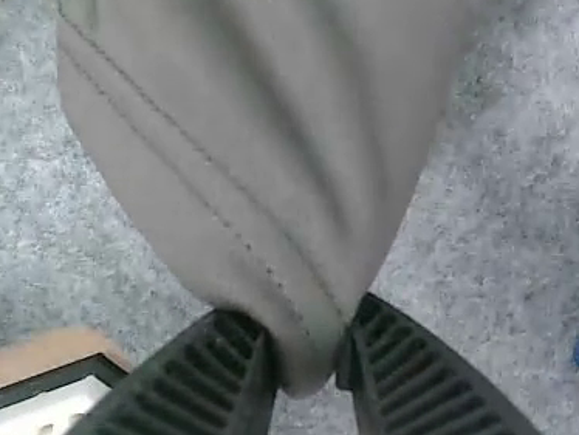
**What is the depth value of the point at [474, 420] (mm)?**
Somewhere near 94 millimetres.

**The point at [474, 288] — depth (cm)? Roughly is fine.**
It's 25 centimetres away.

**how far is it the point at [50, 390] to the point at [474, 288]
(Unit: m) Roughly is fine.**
~0.15 metres

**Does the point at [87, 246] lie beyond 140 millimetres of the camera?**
yes

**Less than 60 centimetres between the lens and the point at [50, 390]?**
yes

